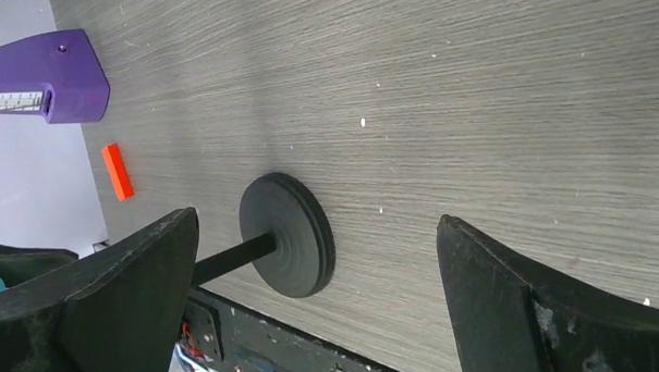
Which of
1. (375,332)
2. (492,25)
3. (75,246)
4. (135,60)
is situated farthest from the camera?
(75,246)

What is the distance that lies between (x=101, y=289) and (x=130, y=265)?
1.2cm

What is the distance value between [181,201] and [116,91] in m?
0.180

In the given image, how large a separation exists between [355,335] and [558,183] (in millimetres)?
213

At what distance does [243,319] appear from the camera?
1.669 ft

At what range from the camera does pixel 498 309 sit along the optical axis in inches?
3.82

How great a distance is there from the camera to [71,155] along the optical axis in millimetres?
783

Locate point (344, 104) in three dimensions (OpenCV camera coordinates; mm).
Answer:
(10, -56, 323)

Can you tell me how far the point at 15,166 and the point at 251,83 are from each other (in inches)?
21.51

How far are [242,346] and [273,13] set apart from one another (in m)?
0.361

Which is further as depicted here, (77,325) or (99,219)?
(99,219)

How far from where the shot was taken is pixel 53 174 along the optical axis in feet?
2.520

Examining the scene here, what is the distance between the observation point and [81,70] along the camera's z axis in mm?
591

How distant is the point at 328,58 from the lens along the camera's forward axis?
0.322m

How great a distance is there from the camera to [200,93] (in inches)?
17.73

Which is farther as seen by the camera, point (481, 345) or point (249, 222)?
point (249, 222)

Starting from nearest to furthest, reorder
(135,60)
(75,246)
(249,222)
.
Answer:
1. (249,222)
2. (135,60)
3. (75,246)

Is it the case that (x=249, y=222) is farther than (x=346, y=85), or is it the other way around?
(x=249, y=222)

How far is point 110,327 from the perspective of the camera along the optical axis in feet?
0.295

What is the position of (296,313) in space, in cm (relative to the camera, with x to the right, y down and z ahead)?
(-3.0, 11.7, 43.5)

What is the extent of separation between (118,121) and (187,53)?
0.719 ft

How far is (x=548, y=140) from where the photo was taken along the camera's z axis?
9.20 inches

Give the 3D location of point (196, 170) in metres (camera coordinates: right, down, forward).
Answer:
(-0.141, -0.017, 0.498)
